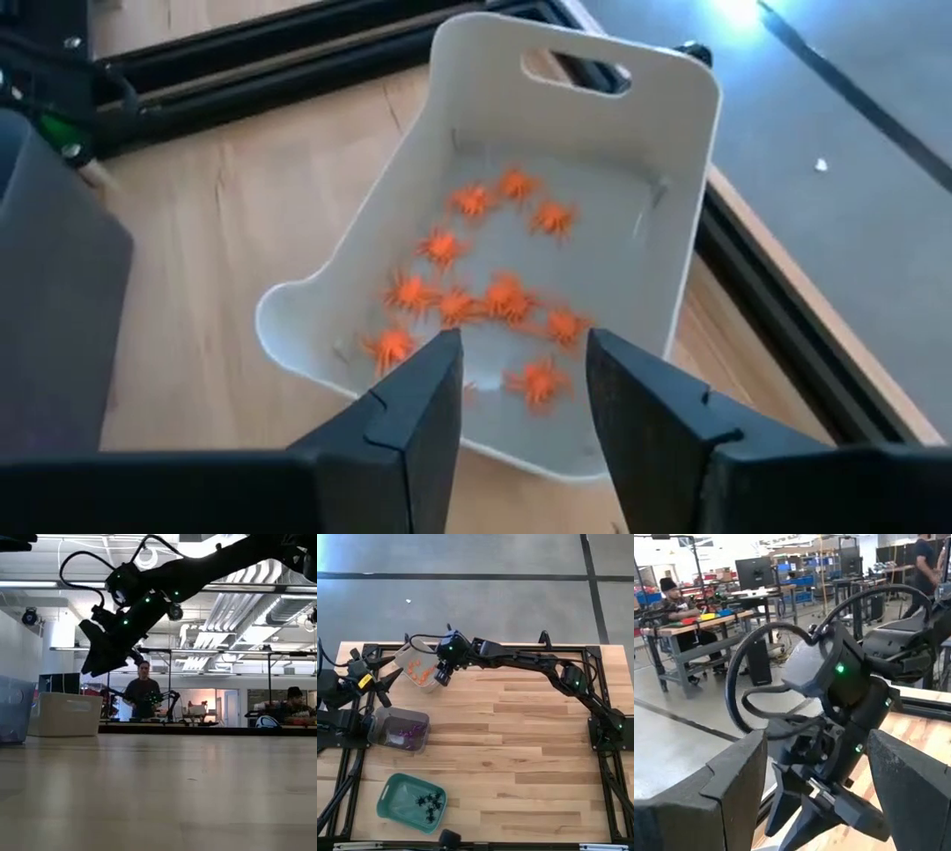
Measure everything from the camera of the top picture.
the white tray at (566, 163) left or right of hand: Right.
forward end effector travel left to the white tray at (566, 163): 19.8 centimeters.
